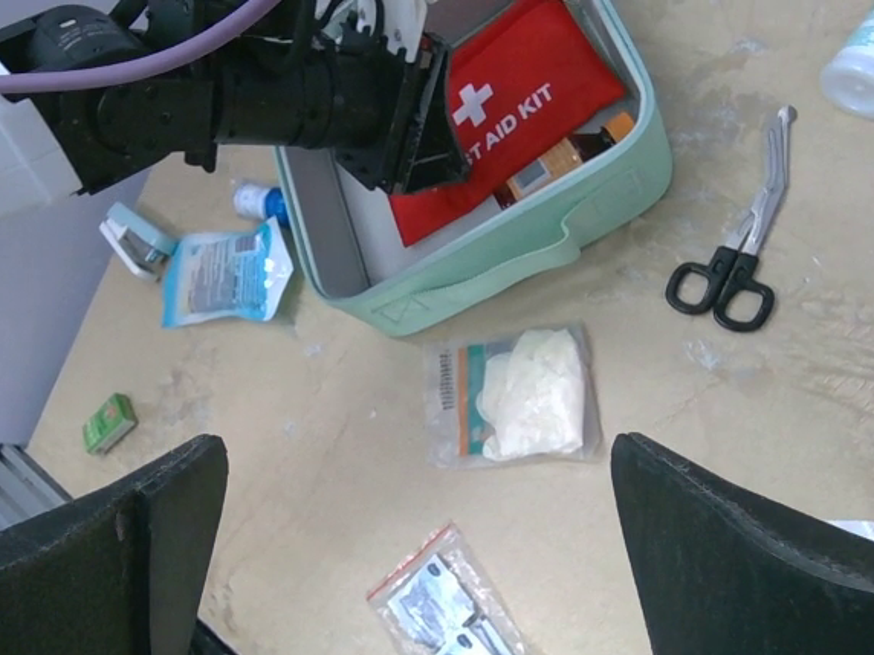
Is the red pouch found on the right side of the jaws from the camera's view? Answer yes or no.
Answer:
yes
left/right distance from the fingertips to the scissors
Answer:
right 7.5 in
